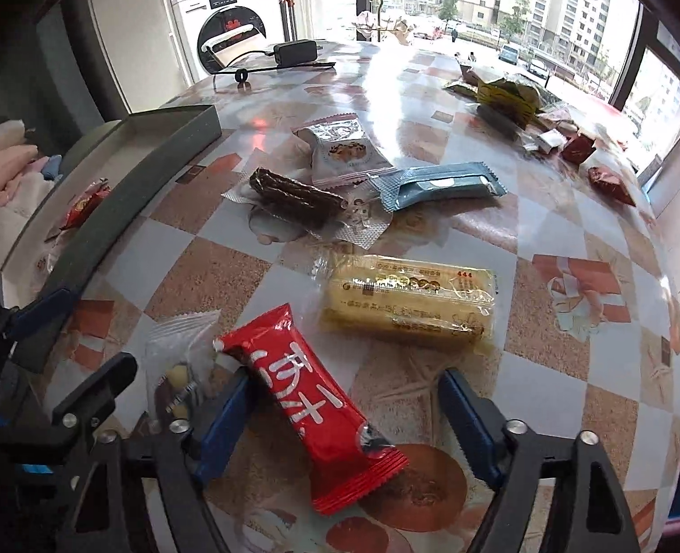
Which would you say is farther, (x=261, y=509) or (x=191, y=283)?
(x=191, y=283)

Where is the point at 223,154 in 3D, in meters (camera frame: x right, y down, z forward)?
(-0.103, -0.109, 0.213)

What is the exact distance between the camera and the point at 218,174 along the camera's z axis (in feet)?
0.650

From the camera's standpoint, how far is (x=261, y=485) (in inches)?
3.59

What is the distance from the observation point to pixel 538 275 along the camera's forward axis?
13.7 cm

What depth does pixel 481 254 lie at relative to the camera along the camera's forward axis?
146mm

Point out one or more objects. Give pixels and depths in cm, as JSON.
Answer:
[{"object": "yellow cake pack", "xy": [412, 299], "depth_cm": 11.9}, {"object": "pink cookie pack", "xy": [344, 152], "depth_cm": 17.6}, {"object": "brown wafer", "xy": [296, 196], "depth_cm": 15.8}, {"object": "red snack bar", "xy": [309, 393], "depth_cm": 9.4}, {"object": "blue pack", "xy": [434, 187], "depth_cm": 15.4}]

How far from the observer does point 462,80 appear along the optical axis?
311 millimetres

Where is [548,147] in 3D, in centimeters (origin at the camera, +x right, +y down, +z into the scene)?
(20.5, -13.4, 19.5)

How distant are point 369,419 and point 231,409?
2.27 inches

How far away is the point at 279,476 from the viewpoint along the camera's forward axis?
9.4cm

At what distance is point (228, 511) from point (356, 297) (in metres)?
0.118

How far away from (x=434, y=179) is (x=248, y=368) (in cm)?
14.8

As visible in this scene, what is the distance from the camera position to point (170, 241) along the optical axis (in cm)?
16.5

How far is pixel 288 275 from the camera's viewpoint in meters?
0.145

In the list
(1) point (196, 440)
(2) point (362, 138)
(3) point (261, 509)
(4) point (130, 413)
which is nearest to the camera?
(1) point (196, 440)

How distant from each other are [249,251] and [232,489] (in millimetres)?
127

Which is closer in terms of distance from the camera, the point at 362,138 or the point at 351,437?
the point at 351,437
